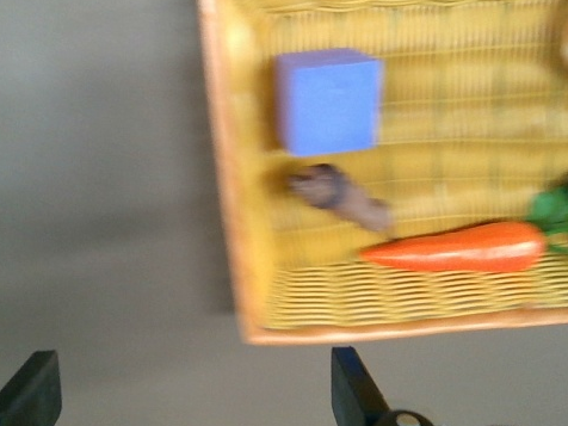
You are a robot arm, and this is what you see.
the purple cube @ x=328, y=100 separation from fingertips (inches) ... 8.0
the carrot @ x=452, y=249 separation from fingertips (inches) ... 11.8
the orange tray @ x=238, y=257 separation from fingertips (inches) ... 6.9
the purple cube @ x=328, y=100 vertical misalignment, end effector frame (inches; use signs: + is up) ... 3.9
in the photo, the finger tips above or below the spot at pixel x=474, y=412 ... above
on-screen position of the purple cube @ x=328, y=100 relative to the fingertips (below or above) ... above
